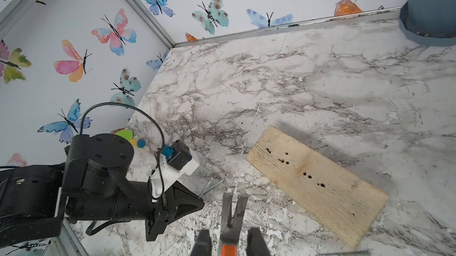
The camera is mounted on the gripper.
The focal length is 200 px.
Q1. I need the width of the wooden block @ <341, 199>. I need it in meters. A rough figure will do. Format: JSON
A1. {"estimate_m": 0.08}

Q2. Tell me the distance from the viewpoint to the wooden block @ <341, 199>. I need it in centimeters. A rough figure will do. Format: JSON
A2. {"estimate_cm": 27}

